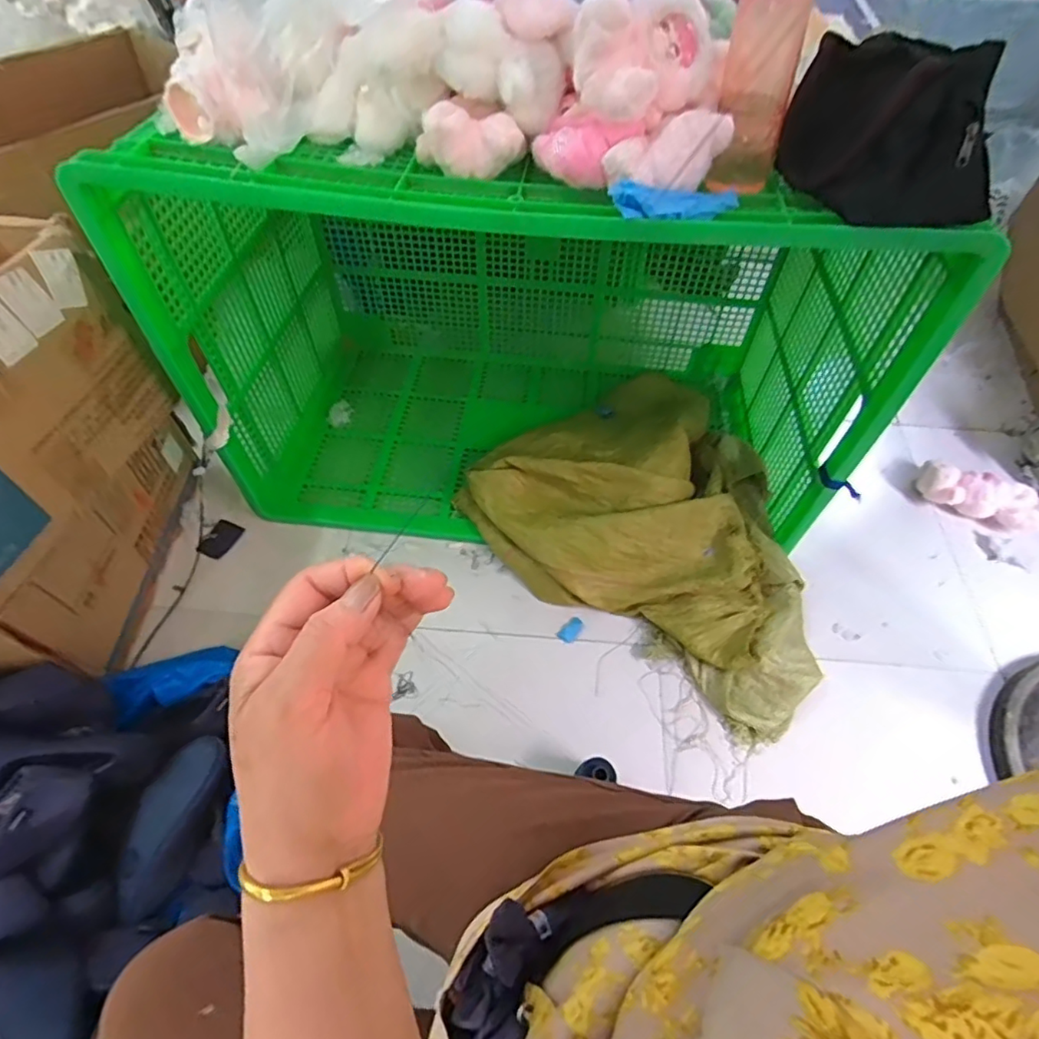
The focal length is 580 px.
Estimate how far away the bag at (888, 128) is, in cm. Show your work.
Edges: (775, 154), (988, 154)
Actual size ≈ 22.1 cm
Apparent size = 988 - 775 = 213 px
Depth = focal length · actual size / apparent size = 580 · 22.1 / 213 = 60.2 cm
